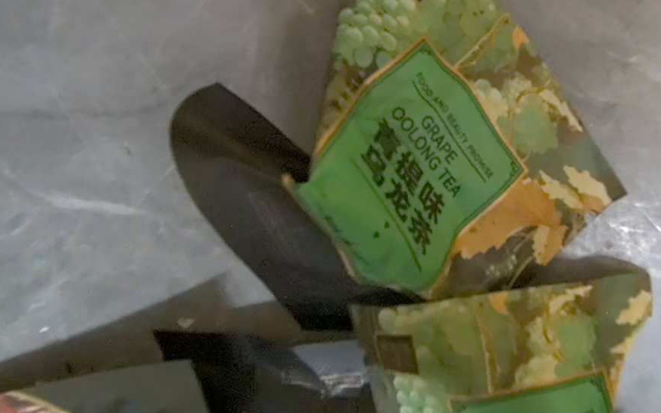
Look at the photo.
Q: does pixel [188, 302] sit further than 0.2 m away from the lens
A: Nope
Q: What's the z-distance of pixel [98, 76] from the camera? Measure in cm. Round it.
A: 12 cm
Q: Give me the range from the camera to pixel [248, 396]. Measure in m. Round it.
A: 0.13 m
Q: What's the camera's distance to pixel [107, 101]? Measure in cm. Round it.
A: 12 cm
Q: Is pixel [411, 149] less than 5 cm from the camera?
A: Nope
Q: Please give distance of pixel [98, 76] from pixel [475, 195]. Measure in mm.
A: 85 mm
